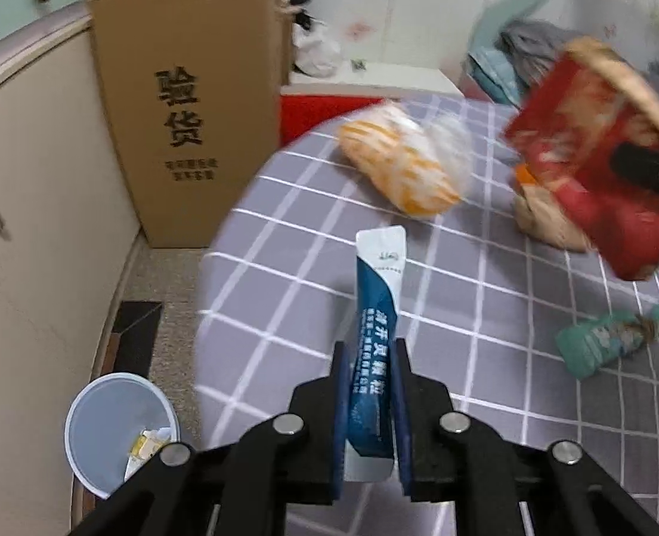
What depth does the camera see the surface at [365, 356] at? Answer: The surface at [365, 356] sits about 12.1 centimetres away.
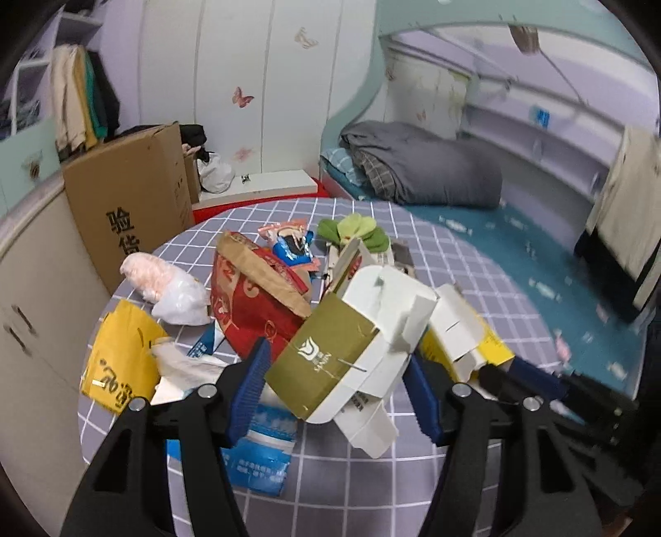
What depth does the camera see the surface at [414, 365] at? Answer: The surface at [414, 365] sits about 8.9 centimetres away.
